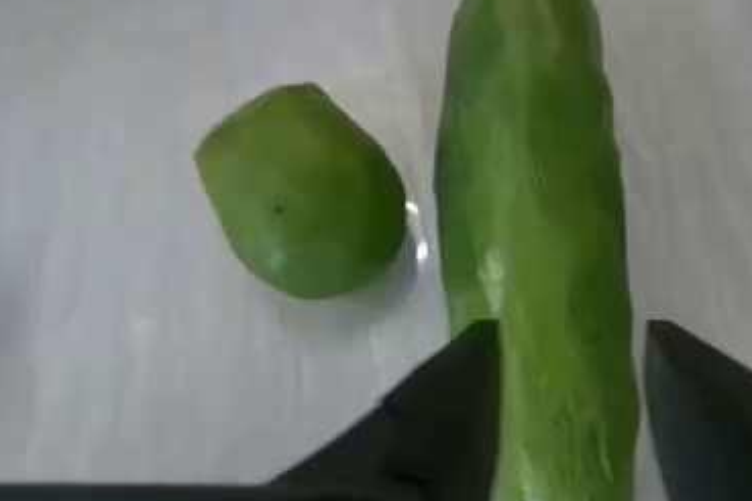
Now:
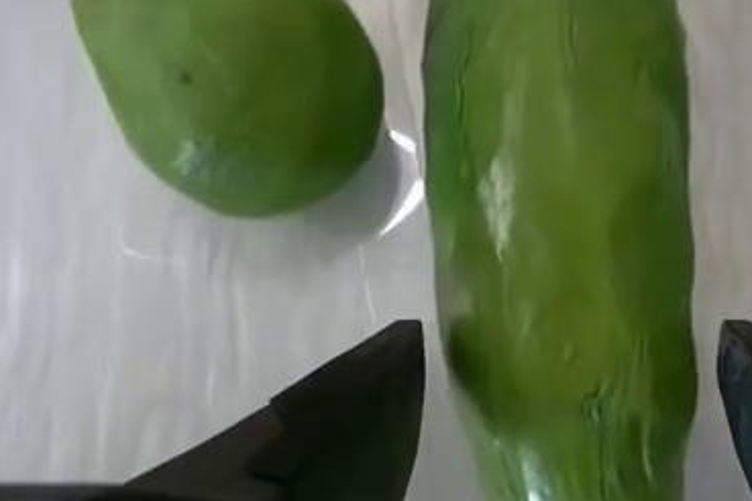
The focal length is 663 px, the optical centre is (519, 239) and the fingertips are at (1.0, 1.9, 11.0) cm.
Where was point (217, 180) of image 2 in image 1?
[295, 276]
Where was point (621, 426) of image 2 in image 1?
[584, 433]
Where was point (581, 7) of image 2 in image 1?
[544, 150]
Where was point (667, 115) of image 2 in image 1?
[608, 220]
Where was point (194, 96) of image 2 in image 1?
[284, 222]
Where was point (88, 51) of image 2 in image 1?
[208, 192]
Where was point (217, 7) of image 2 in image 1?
[298, 162]
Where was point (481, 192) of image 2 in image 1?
[480, 275]
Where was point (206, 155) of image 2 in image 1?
[291, 260]
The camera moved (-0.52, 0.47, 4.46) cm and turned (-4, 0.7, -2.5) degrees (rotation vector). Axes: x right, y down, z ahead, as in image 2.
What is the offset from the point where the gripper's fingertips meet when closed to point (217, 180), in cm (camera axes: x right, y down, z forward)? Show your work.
Same point in image 1: (295, 276)
Lens distortion: small
Corrected for the turn = (295, 276) rotated by (4, -0.7, 2.5) degrees = (286, 220)
Shift in x = 286 - 217 = 69 px
Pixels from centre = 286 - 519 = -233 px
Depth = (focal length * move right - pixels from centre * move ahead) / shift = (663 * (-0.52) - (-233) * 4.46) / 69 = (-344.76 - (-1039.18)) / 69 = 694.42 / 69 = 10.1 cm
Right of the camera = (x - centre x) * depth / focal length = (217 - 519) * 10.1 / 663 = -4.6 cm
Down from the camera = (y - centre y) * depth / focal length = (180 - 239) * 10.1 / 663 = -0.9 cm
Offset = (right, down, depth) - fingertips = (-4.6, -0.9, 10.1) - (1.0, 1.9, 11.0) = (-5.6, -2.8, -0.9) cm
Between the fingers? no
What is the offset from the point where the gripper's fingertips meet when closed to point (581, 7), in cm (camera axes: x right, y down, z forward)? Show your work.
Same point in image 1: (544, 150)
Lens distortion: small
Corrected for the turn = (544, 150) rotated by (4, -0.7, 2.5) degrees = (541, 103)
Shift in y = 103 - 7 = 96 px
Pixels from centre = 103 - 239 = -136 px
Depth = (focal length * move down - pixels from centre * move ahead) / shift = (663 * 0.47 - (-136) * 4.46) / 96 = (311.61 - (-606.56)) / 96 = 918.17 / 96 = 9.6 cm
Right of the camera = (x - centre x) * depth / focal length = (581 - 519) * 9.6 / 663 = 0.9 cm
Down from the camera = (y - centre y) * depth / focal length = (7 - 239) * 9.6 / 663 = -3.4 cm
Offset = (right, down, depth) - fingertips = (0.9, -3.4, 9.6) - (1.0, 1.9, 11.0) = (-0.1, -5.3, -1.4) cm
Between the fingers? no
